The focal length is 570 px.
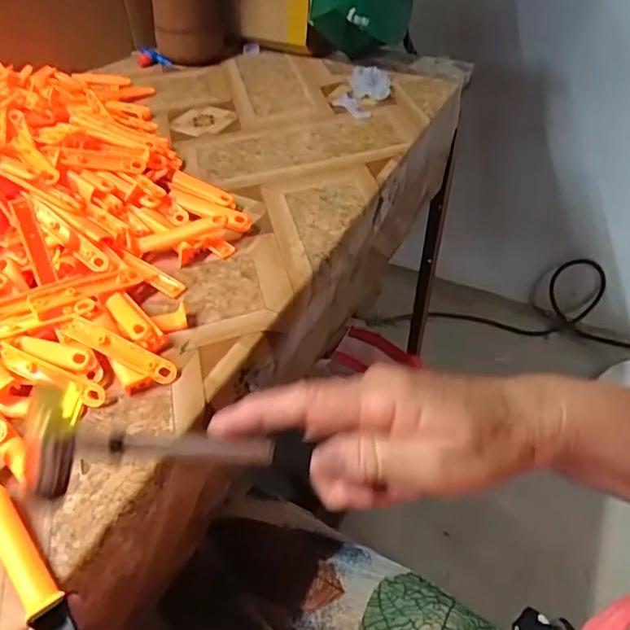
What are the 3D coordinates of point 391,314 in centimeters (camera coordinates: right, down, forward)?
(21.9, -0.1, 165.5)

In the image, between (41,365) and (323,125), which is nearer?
(41,365)

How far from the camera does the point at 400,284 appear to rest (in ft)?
5.581

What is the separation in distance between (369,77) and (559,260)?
3.730 feet

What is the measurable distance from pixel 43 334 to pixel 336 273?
0.220 metres

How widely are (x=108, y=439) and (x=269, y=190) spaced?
33.5cm

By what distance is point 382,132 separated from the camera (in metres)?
0.630

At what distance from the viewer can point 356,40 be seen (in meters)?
0.782

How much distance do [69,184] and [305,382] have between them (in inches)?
11.85

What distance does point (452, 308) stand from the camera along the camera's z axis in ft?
5.269

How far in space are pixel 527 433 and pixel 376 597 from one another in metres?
0.205

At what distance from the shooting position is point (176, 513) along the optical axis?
13.14 inches

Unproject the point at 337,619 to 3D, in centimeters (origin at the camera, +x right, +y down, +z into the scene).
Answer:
(1.5, 20.7, 39.2)

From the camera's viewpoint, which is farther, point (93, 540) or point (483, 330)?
point (483, 330)

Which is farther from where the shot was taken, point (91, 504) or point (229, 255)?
point (229, 255)

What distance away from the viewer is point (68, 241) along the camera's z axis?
419 millimetres

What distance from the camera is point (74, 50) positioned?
2.428 ft

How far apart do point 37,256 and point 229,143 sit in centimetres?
27.3

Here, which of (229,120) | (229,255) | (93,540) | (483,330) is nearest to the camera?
(93,540)

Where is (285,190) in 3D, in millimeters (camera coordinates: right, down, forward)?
(-28, -116, 535)

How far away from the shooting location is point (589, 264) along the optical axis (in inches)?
56.68

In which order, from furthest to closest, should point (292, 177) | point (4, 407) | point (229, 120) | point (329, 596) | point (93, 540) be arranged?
point (229, 120), point (292, 177), point (329, 596), point (4, 407), point (93, 540)

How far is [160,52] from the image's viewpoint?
0.788 metres
